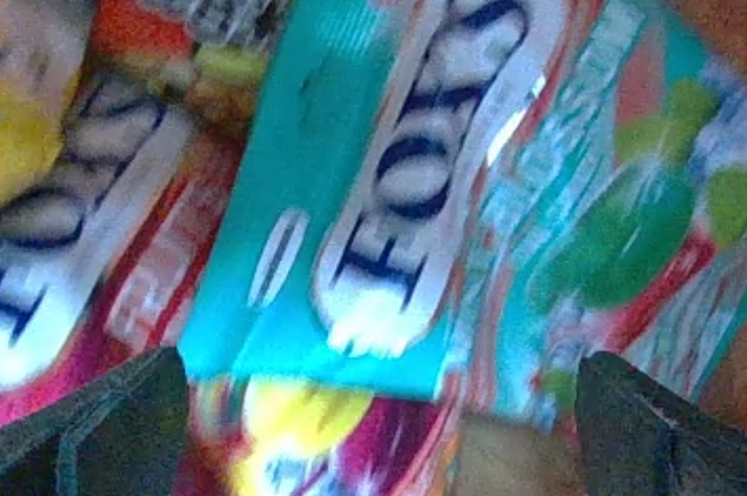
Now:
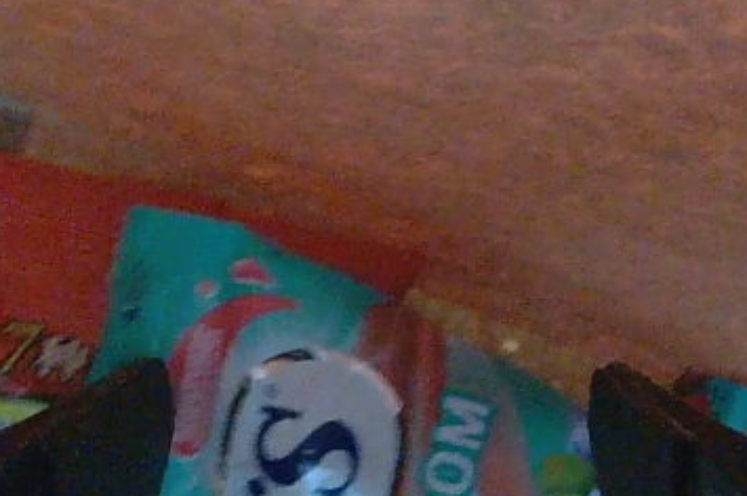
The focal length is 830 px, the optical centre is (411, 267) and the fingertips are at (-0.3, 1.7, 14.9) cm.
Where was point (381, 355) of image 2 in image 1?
out of view
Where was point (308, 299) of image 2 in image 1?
out of view
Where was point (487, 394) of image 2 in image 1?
[642, 8]
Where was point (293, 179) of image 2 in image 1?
out of view
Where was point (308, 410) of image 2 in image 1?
out of view
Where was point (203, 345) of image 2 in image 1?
out of view
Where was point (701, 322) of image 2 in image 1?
out of view
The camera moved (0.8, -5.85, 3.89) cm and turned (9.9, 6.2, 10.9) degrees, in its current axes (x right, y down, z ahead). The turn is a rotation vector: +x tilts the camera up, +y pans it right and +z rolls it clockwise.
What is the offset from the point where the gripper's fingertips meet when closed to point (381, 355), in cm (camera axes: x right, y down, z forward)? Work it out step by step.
In image 1: out of view, so can't triangulate
Depth by eye ≈ 15.9 cm
Right of the camera = (x − centre x) × depth / focal length = (381 − 411) × 15.9 / 830 = -0.6 cm
Down from the camera = (y − centre y) × depth / focal length = (355 − 267) × 15.9 / 830 = 1.7 cm
From the fingertips = (right, down, depth) − fingertips = (-0.6, 1.7, 15.9) − (-0.3, 1.7, 14.9) = (-0.3, 0.0, 1.0) cm
Between the fingers? maybe
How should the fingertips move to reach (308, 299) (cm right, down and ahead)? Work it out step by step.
In image 1: out of view, so can't triangulate
Depth by eye ≈ 15.6 cm
Right of the camera = (x − centre x) × depth / focal length = (308 − 411) × 15.6 / 830 = -1.9 cm
Down from the camera = (y − centre y) × depth / focal length = (299 − 267) × 15.6 / 830 = 0.6 cm
From the fingertips = (right, down, depth) − fingertips = (-1.9, 0.6, 15.6) − (-0.3, 1.7, 14.9) = (-1.6, -1.1, 0.7) cm
Between the fingers? maybe
